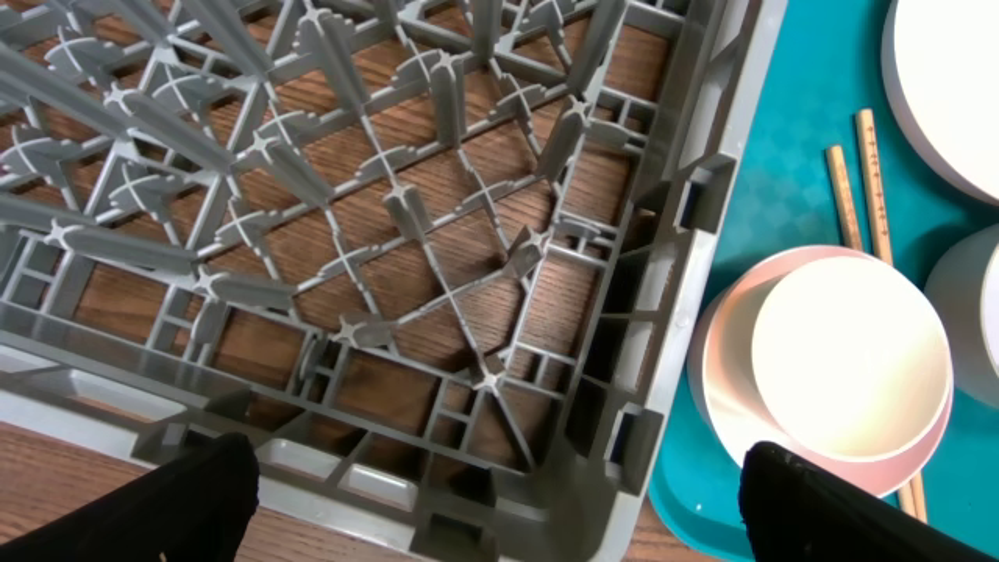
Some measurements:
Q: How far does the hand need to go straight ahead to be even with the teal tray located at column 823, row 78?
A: around 24.3 centimeters
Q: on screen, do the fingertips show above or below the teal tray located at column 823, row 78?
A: below
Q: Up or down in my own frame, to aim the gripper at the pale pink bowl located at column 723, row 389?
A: down
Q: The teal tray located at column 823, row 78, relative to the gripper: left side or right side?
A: right
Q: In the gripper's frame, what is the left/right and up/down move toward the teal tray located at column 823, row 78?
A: 18.7 centimeters to the right / 5.0 centimeters up
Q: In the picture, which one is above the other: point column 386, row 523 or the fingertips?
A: the fingertips
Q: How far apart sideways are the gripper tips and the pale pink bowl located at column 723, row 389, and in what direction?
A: 10.1 centimeters to the right
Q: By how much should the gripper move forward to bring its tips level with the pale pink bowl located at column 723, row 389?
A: around 11.3 centimeters
